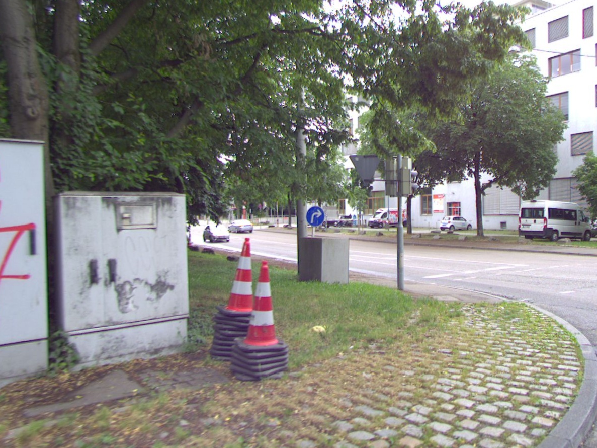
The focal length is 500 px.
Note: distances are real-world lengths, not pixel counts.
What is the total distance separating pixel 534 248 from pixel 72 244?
81.7ft

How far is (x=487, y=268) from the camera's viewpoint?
17254 millimetres

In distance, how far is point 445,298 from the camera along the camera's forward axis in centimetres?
966

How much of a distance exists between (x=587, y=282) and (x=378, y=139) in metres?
7.04

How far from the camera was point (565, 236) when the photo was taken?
86.9 ft

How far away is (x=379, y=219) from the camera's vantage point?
62.9 metres

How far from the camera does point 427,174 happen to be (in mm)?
37959

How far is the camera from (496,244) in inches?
1096

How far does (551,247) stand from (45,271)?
988 inches

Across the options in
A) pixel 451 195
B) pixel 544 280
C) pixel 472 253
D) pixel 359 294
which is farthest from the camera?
pixel 451 195

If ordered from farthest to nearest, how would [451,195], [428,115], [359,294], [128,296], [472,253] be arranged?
[451,195] → [472,253] → [359,294] → [428,115] → [128,296]

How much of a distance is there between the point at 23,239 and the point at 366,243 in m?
30.3

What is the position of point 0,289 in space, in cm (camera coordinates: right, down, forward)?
(-244, 52, 438)

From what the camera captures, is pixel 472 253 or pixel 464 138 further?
pixel 464 138

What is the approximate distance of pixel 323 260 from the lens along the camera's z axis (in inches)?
518

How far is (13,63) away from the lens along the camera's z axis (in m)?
4.82

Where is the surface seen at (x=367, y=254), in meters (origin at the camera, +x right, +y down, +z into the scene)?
(3.58, 1.50, 25.30)

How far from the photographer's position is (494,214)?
5201 cm

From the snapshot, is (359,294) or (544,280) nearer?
(359,294)

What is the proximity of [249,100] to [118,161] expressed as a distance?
1863 millimetres

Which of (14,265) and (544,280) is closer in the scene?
(14,265)

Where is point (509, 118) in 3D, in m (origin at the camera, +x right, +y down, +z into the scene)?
(13.80, -6.65, 31.36)

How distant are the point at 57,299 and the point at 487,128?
3006 centimetres
